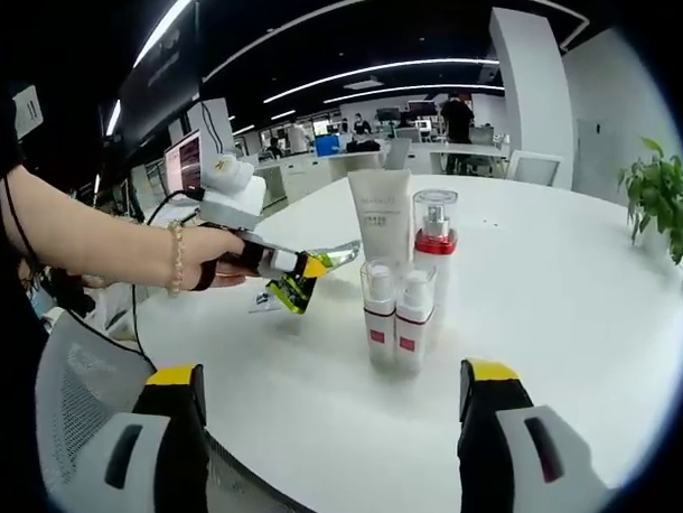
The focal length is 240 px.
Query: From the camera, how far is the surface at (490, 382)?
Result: Estimated at 0.072 m.
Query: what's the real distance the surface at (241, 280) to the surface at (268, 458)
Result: About 0.213 m.
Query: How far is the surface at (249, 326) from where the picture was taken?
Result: It's roughly 0.331 m from the lens.
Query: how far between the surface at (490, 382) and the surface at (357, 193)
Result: Looks like 0.193 m.
